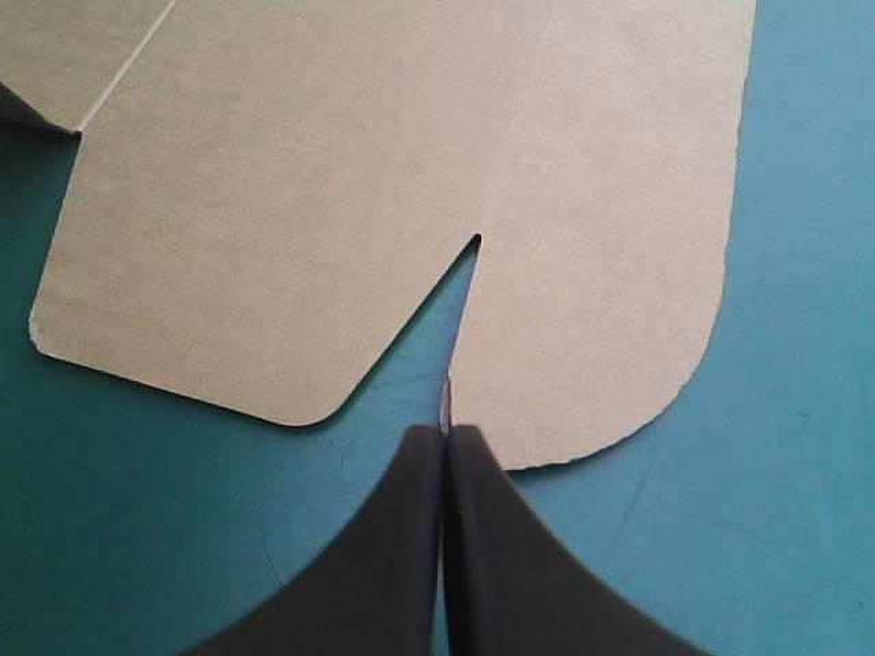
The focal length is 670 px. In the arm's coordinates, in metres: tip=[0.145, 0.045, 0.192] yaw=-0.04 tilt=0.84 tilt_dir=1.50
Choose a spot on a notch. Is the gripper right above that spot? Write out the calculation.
Notch: pixel (472, 252)
Spot straight below the gripper: (424, 551)
Gap right in the image ≈ 0.017 m
Gap up in the image ≈ 0.113 m
Image right, in the arm's axes = (cos(yaw), sin(yaw)) = (cos(-0.04), sin(-0.04)) = (0.999, -0.040)
Image up, in the arm's axes = (-sin(yaw), cos(yaw)) = (0.040, 0.999)
Move = gap right × image right + gap up × image up = 0.017 × (0.999, -0.040) + 0.113 × (0.040, 0.999) = (0.022, 0.112) m
New position = tip + move = (0.145, 0.045) + (0.022, 0.112) = (0.167, 0.157) m
Length of the move = √(0.022² + 0.112²) = 0.114 m
Lined up (within 0.02 m)? 0.114 ≥ 0.02, so no
